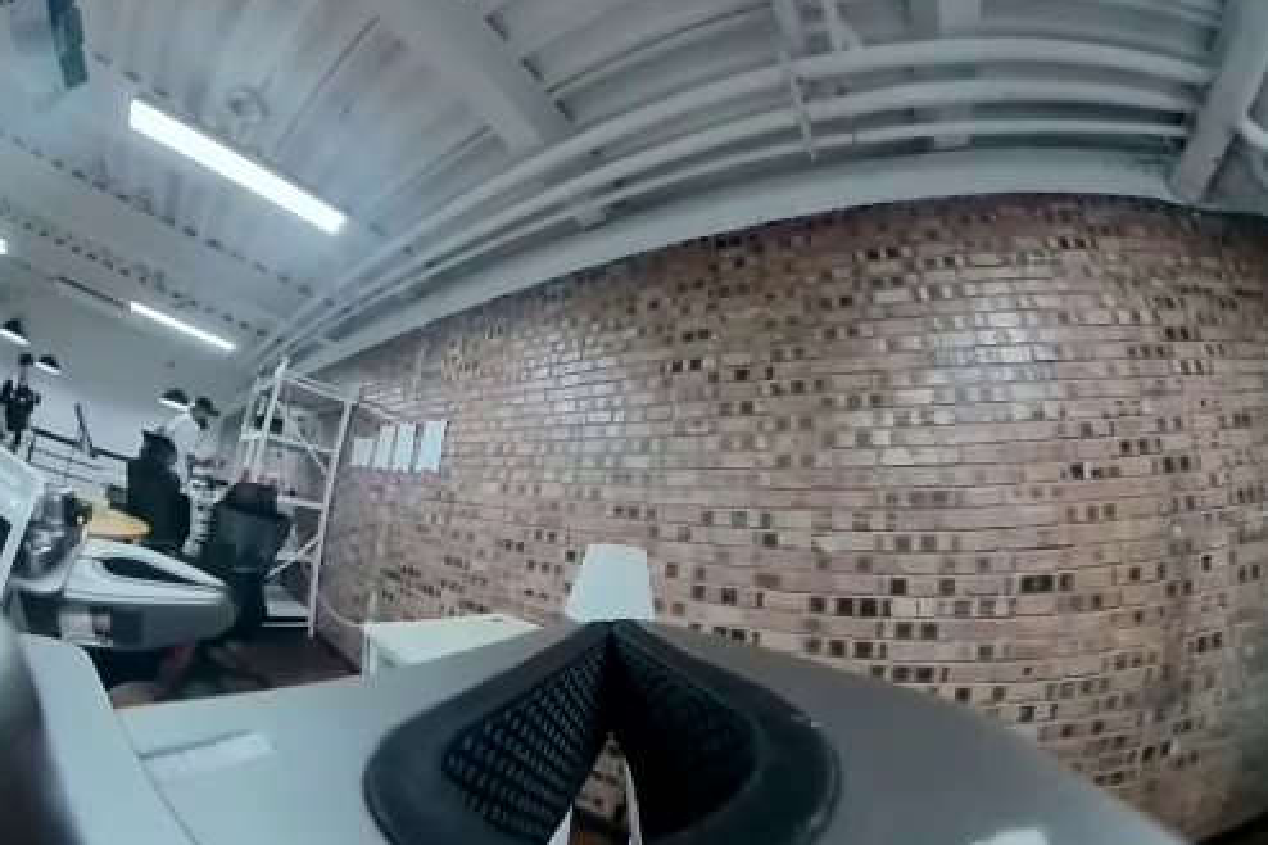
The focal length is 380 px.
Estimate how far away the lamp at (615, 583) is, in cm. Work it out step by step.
True size ~ 17.8 cm
Edges: (573, 583), (650, 583)
Apparent size = 650 - 573 = 77 px
Distance from the camera = focal length * true size / apparent size = 380 * 17.8 / 77 = 87.8 cm
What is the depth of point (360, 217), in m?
2.257
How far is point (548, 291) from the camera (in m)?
1.926
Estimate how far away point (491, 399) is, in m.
1.903
